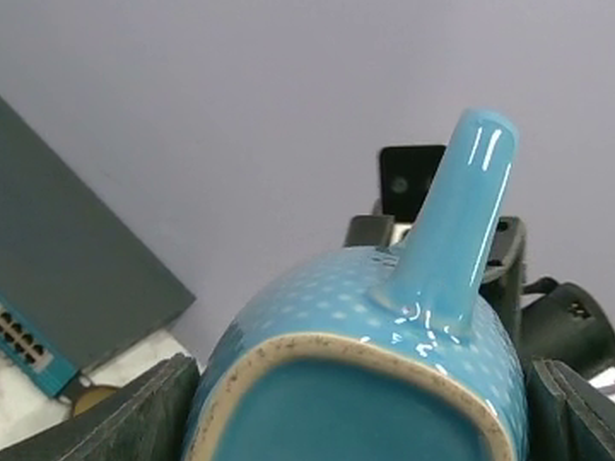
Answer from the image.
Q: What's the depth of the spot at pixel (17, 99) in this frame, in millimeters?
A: Around 958mm.
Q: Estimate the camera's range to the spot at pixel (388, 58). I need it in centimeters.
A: Around 83cm.
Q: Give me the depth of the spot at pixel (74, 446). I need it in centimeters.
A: Around 10cm.
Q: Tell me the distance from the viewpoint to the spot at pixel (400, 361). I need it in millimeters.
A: Around 98mm.
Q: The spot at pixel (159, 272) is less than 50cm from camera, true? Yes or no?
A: No.
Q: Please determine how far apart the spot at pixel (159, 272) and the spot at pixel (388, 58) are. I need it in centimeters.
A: Around 40cm.
